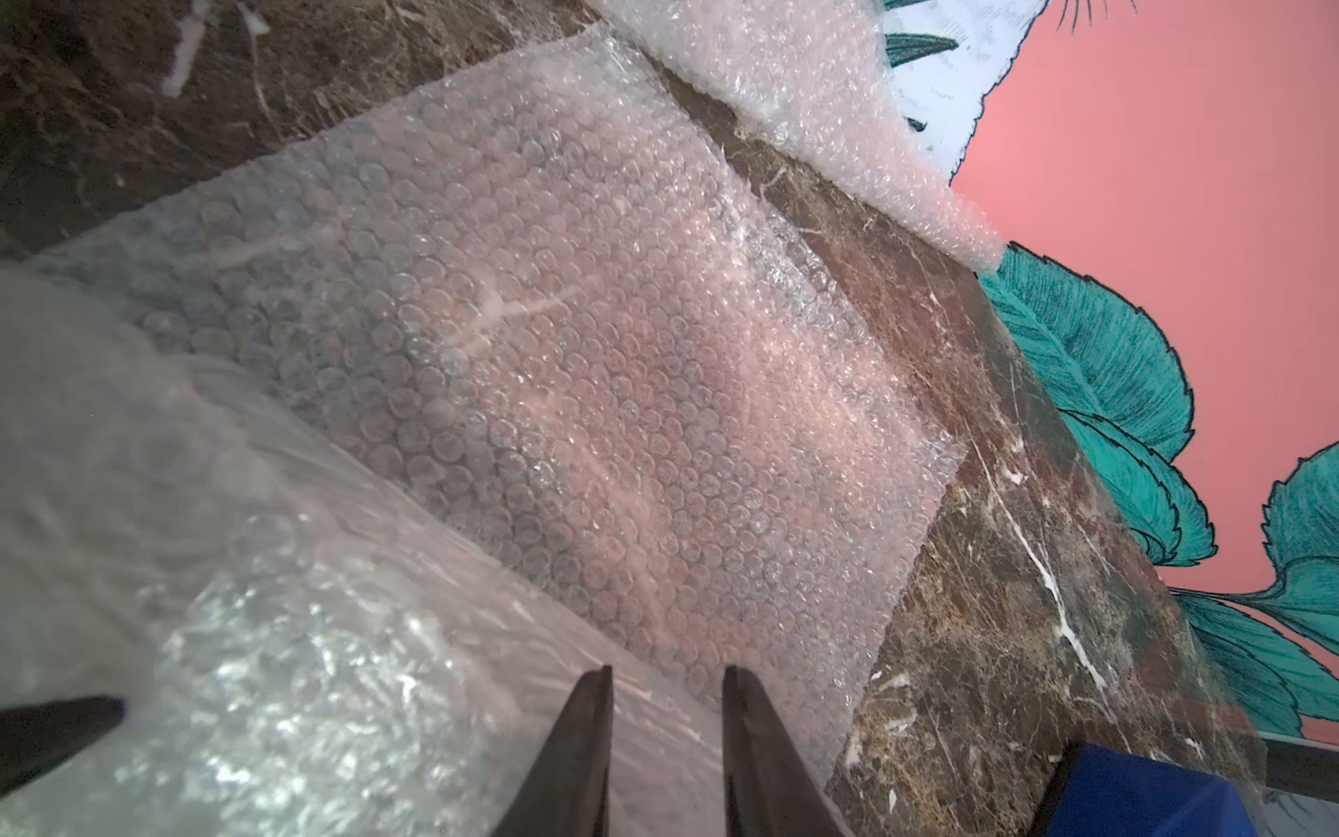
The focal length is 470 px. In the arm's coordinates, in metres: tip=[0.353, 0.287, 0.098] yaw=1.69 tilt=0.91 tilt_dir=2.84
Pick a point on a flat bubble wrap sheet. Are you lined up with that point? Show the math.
Flat bubble wrap sheet: at (580, 362)
Where the gripper would land if lowered vertically: (556, 658)
Gap right in the image ~ -0.001 m
Gap up in the image ~ 0.105 m
Image right, in the arm's axes = (cos(yaw), sin(yaw)) = (cos(1.69), sin(1.69)) = (-0.119, 0.993)
Image up, in the arm's axes = (-sin(yaw), cos(yaw)) = (-0.993, -0.119)
Move = gap right * image right + gap up * image up = -0.001 * (-0.119, 0.993) + 0.105 * (-0.993, -0.119) = (-0.104, -0.013) m
New position = tip + move = (0.353, 0.287) + (-0.104, -0.013) = (0.249, 0.274) m
Length of the move = sqrt((-0.104)**2 + (-0.013)**2) = 0.105 m
Lined up (within 0.02 m)? 0.105 >= 0.02, so no
